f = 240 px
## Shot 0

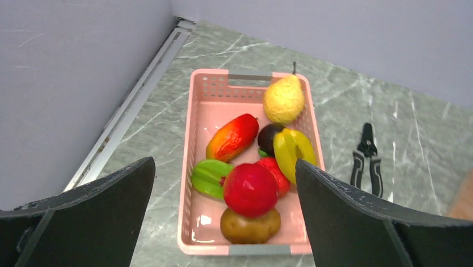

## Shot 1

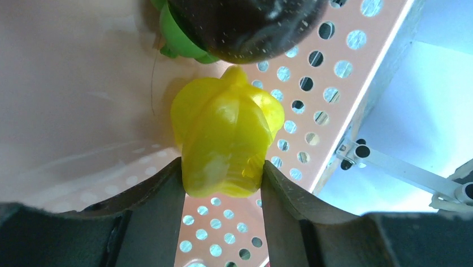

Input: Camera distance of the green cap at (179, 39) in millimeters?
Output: 89 millimeters
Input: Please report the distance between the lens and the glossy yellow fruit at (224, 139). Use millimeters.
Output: 108 millimeters
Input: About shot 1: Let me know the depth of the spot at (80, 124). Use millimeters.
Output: 108 millimeters
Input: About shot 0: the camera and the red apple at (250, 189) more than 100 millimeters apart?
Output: yes
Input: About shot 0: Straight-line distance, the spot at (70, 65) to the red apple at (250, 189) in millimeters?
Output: 323 millimeters
